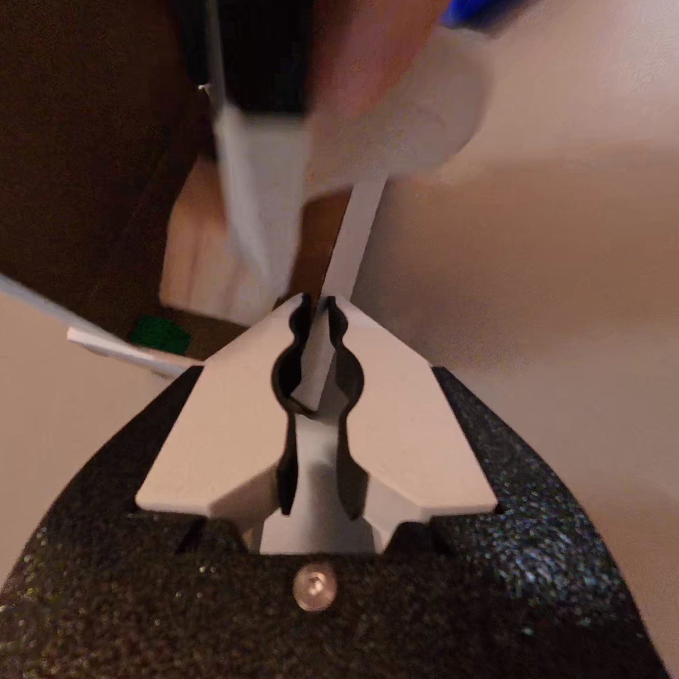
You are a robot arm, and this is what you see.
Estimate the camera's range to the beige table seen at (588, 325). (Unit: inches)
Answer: 6.5 in
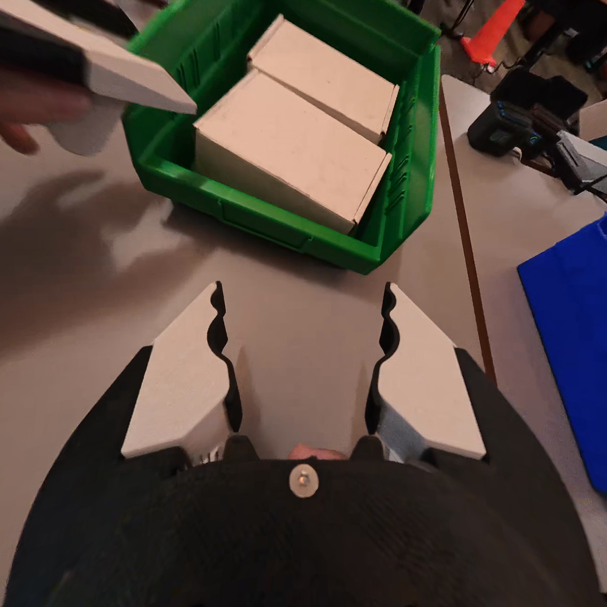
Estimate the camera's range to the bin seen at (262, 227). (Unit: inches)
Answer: 8.3 in
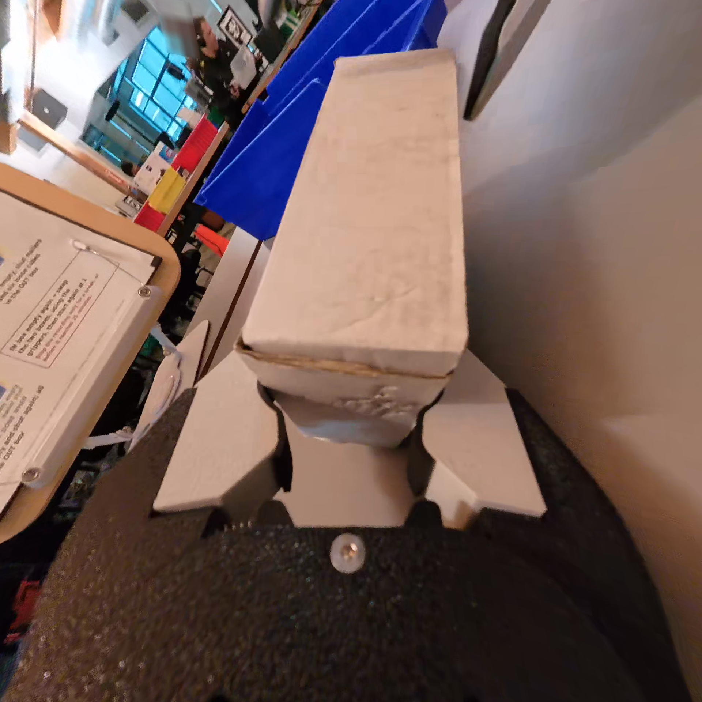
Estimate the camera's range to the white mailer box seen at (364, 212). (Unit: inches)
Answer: 3.2 in
